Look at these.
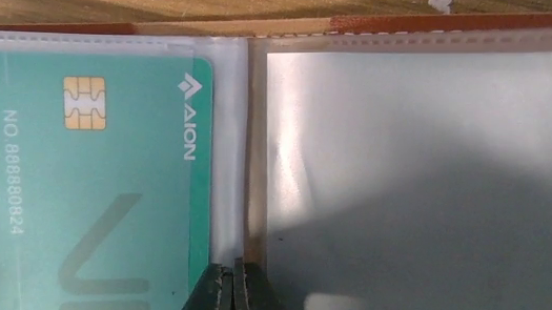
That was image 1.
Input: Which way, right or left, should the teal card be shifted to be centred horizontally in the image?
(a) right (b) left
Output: a
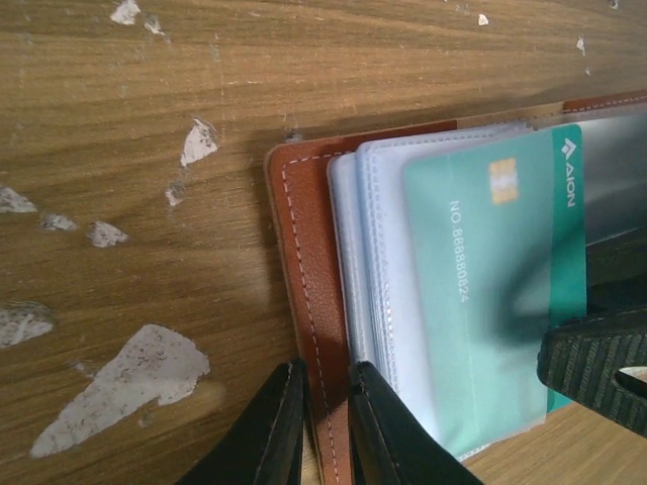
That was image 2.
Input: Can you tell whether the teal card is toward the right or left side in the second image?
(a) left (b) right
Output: b
